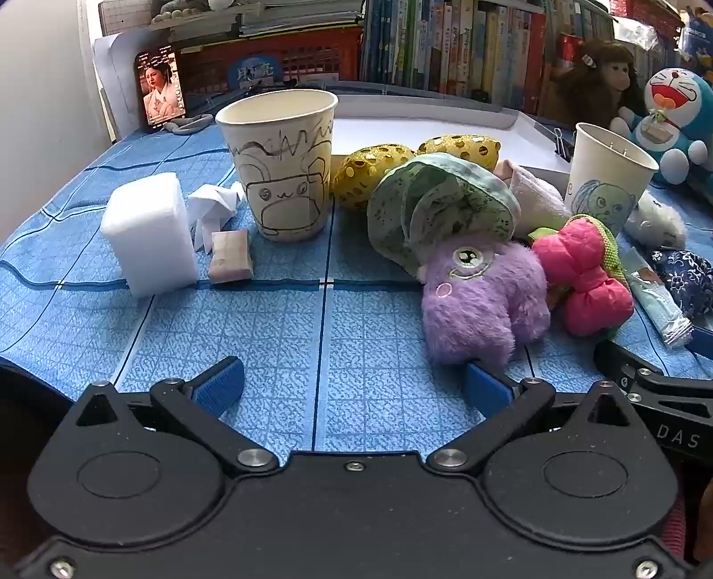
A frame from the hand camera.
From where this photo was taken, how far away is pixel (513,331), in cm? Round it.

Close to 15 cm.

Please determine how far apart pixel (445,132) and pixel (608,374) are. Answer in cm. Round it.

Estimated: 35 cm.

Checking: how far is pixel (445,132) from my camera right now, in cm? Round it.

Its depth is about 39 cm.

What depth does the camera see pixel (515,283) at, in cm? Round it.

Its depth is about 15 cm.

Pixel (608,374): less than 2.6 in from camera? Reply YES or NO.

NO.

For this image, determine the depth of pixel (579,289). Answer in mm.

Looks like 151 mm.

